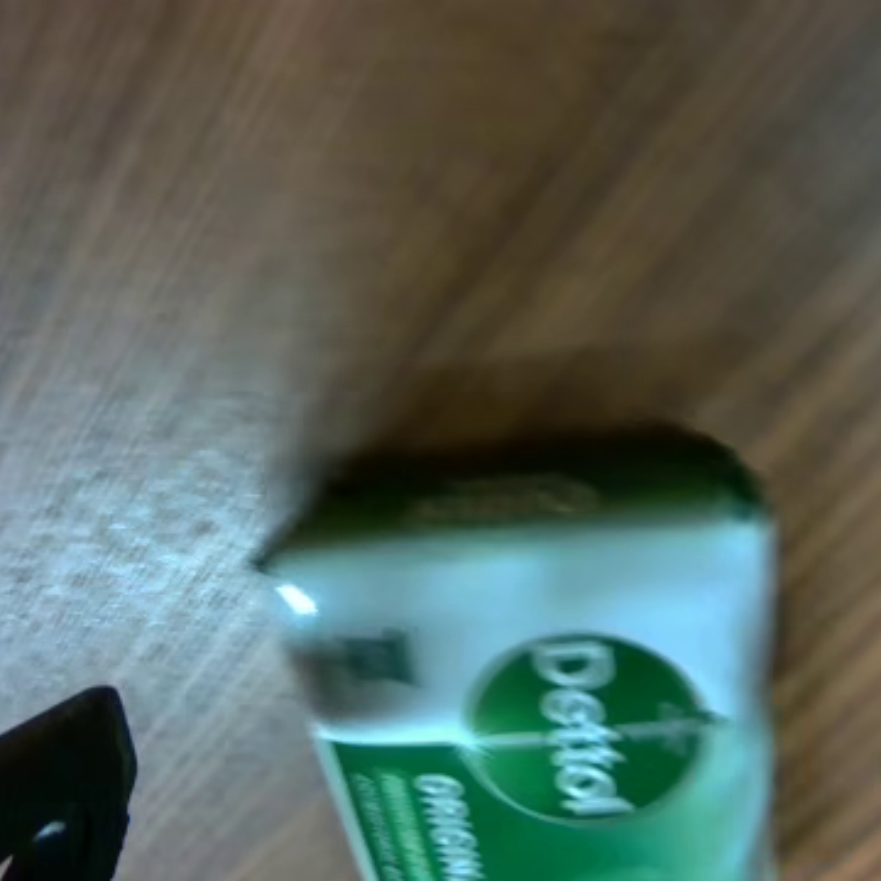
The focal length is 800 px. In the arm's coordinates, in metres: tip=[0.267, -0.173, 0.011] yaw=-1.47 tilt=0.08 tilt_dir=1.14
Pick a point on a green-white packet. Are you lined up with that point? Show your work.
Green-white packet: pixel (524, 588)
Where the gripper would land: (529, 729)
Offset right in the image ~ 0.000 m
Offset up in the image ~ 0.021 m
Image right, in the arm's axes = (cos(yaw), sin(yaw)) = (cos(-1.47), sin(-1.47)) = (0.101, -0.995)
Image up, in the arm's axes = (-sin(yaw), cos(yaw)) = (0.995, 0.101)
Move = offset right * image right + offset up * image up = 0.000 * (0.101, -0.995) + 0.021 * (0.995, 0.101) = (0.021, 0.002) m
Target = tip + move = (0.267, -0.173) + (0.021, 0.002) = (0.288, -0.171) m
Distance to move = sqrt(0.021**2 + 0.002**2) = 0.021 m
Lined up (within 0.02 m)? 0.021 >= 0.02, so no
